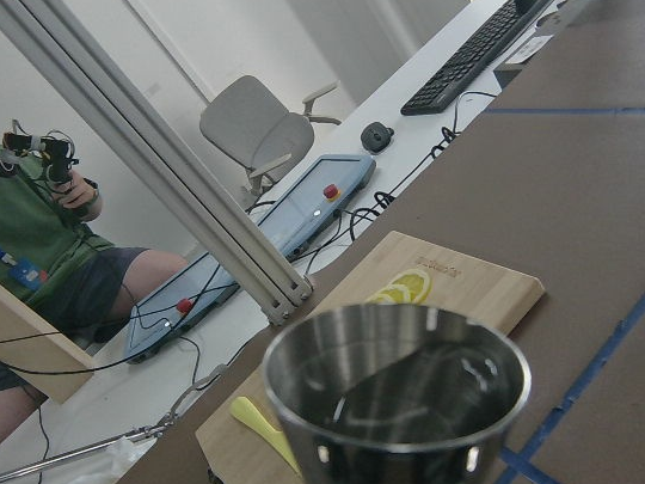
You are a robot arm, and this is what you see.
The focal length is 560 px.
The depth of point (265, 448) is 54 centimetres.
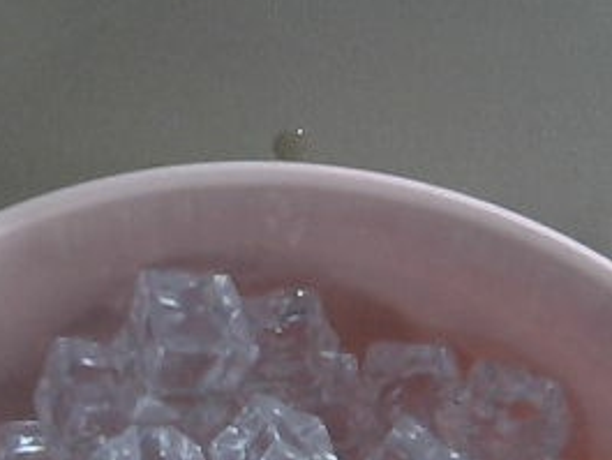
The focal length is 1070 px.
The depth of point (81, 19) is 26 centimetres.
